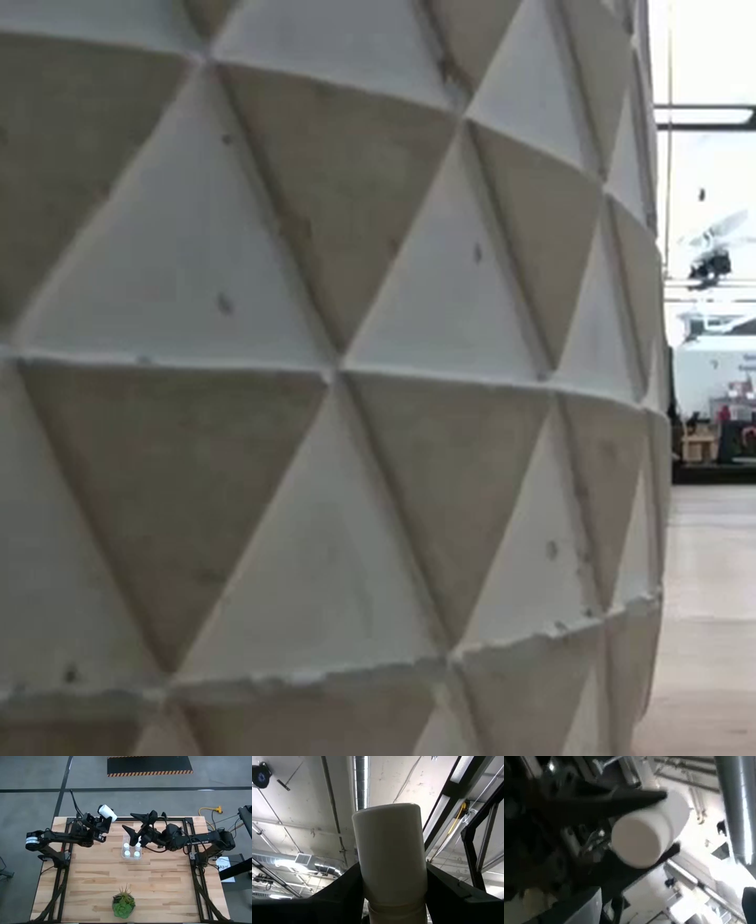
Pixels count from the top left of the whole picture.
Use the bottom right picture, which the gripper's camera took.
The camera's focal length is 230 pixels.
(1) To get my fingers lined up with the held bottle at pixel (642, 835), which way and how far do I move sideways?
Solution: Left 19 millimetres.
(2) Along the gripper's pointing direction, would the held bottle at pixel (642, 835) lie beyond a 100 millimetres advance? Return a boolean.
Solution: False
(3) In the gripper frame, how far must I translate up or down so I'm aligned with the held bottle at pixel (642, 835)?
Solution: Up 18 millimetres.
